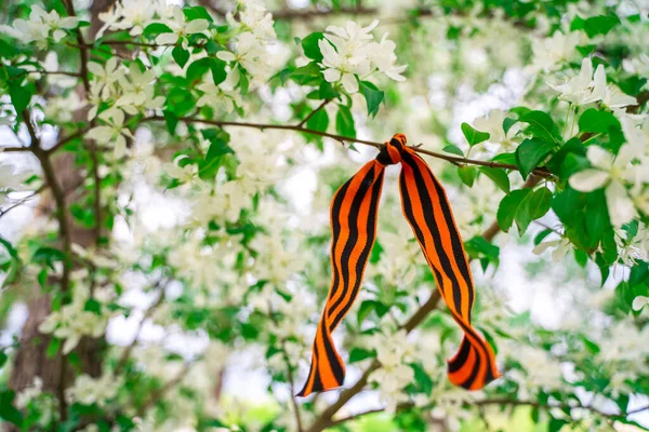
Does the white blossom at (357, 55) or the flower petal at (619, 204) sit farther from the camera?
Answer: the white blossom
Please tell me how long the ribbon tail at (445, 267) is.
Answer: around 16.4 centimeters
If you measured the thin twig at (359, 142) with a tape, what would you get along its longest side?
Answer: around 26.4 centimeters
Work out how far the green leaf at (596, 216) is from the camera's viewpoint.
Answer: around 45.6 centimeters
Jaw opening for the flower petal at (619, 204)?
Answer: around 1.3 centimeters
